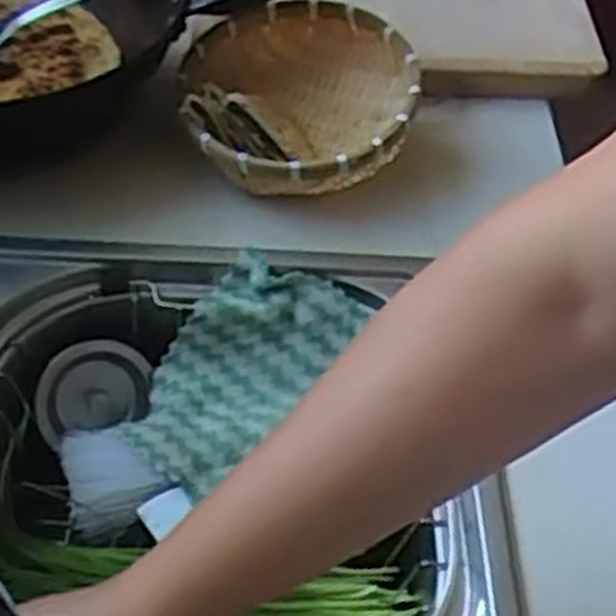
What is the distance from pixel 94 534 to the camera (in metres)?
0.63

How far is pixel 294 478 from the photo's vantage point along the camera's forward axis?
394 mm

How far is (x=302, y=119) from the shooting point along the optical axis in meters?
0.75

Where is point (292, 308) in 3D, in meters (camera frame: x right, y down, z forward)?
(-0.011, 0.000, 0.666)

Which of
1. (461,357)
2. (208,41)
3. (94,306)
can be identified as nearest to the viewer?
(461,357)

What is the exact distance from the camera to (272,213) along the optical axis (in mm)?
698

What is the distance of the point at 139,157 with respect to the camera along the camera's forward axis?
71.5 cm

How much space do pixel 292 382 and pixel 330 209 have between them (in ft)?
0.42

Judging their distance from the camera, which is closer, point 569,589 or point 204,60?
point 569,589

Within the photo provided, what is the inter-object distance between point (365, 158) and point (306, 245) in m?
0.07

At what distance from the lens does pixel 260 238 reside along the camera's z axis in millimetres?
681

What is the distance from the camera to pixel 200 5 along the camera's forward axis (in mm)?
717

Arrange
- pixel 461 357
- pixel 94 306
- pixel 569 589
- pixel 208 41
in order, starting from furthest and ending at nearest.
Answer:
pixel 208 41 → pixel 94 306 → pixel 569 589 → pixel 461 357

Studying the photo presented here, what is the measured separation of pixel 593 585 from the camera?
0.57 metres

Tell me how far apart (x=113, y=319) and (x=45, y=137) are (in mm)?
132

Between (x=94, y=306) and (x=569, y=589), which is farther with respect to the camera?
(x=94, y=306)

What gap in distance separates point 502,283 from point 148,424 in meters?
0.33

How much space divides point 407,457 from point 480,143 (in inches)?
17.69

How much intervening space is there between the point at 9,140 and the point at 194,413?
0.22m

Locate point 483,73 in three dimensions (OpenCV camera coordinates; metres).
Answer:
(0.137, -0.183, 0.791)

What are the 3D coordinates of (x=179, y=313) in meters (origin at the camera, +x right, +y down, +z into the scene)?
(-0.086, 0.004, 0.666)

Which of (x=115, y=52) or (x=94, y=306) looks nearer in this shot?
(x=94, y=306)

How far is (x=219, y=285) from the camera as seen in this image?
67.3 centimetres
